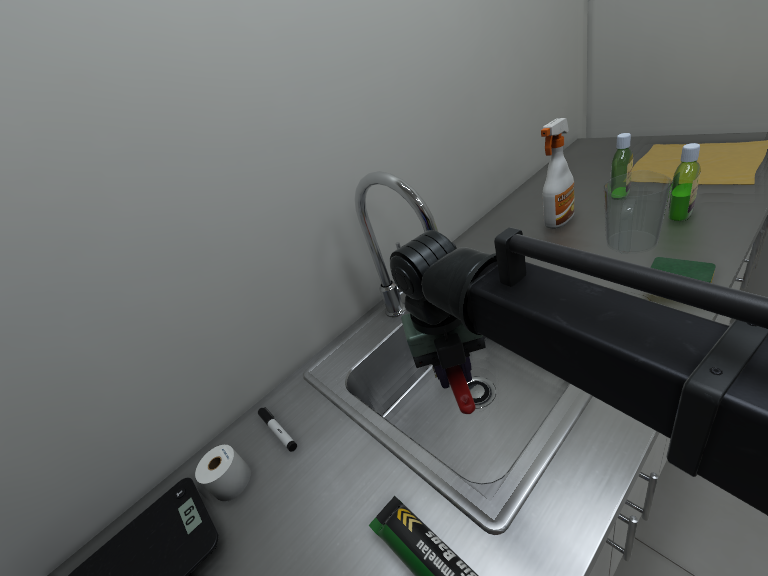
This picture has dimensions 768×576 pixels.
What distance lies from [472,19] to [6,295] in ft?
3.602

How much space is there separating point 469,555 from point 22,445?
0.661 meters

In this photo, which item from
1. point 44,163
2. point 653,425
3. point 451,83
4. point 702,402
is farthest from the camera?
point 451,83

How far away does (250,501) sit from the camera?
618 mm

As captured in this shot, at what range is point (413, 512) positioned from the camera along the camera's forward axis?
20.85 inches

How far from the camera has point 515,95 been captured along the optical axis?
1.136m

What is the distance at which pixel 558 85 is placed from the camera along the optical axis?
128.3cm

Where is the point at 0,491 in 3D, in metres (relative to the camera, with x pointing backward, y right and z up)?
(-0.550, -0.569, -0.302)

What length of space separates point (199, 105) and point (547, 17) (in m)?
1.111

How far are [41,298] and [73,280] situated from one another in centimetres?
4.4

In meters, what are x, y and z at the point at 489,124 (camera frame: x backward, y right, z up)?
(-1.089, 0.309, 0.480)

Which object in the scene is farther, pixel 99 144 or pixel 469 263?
pixel 99 144

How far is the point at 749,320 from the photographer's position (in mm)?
185

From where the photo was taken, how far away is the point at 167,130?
0.574 meters

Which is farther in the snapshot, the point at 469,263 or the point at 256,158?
the point at 256,158

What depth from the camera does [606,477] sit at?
0.494m

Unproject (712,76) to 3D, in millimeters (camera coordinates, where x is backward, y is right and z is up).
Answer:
(-1160, 1027, 661)

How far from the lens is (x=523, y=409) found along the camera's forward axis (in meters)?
0.795

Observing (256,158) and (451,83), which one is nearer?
(256,158)

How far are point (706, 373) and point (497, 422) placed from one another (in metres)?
0.642

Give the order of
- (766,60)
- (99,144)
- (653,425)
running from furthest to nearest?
(766,60) → (99,144) → (653,425)

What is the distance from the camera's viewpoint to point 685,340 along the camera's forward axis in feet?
0.745

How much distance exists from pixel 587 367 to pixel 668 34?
1465mm
